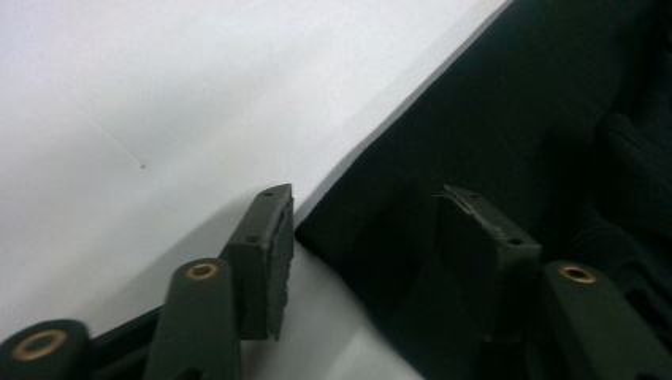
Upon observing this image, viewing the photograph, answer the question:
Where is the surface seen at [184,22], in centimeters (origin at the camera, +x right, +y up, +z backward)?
(-5.8, 6.4, -13.1)

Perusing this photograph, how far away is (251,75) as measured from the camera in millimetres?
131

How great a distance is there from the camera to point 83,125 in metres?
0.106

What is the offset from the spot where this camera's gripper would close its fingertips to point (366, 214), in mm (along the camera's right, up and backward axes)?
(1, -1, -5)

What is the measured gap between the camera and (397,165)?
11.8 cm

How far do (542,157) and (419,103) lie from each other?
0.209ft

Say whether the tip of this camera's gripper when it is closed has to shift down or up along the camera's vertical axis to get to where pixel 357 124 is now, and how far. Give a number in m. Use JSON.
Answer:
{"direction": "up", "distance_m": 0.034}

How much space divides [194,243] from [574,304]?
3.72 inches

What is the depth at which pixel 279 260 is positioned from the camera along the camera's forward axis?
0.080 metres

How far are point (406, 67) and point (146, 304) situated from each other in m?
0.138

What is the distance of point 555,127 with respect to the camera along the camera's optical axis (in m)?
0.166

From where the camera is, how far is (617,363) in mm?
46

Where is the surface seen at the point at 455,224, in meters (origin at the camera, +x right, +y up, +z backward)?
(0.031, -0.009, -0.088)

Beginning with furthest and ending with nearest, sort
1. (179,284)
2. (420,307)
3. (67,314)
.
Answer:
(420,307) > (67,314) > (179,284)

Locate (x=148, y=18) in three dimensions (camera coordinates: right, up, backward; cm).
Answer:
(-7.0, 6.4, -12.7)

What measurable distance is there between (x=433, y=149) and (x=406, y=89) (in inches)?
1.50

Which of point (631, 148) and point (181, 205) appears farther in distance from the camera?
point (631, 148)

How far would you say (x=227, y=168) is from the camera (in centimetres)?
11.5

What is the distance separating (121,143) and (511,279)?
11.5 centimetres

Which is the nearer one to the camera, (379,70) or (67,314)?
(67,314)

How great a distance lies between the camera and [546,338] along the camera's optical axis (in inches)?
2.37

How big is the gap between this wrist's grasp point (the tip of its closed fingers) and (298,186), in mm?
25

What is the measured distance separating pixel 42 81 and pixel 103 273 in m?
0.066

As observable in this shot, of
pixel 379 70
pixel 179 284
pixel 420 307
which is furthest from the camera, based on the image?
pixel 379 70

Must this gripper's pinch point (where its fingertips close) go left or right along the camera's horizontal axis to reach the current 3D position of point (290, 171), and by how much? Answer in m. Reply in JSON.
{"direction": "left", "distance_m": 0.026}

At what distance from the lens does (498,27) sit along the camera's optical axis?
0.601ft
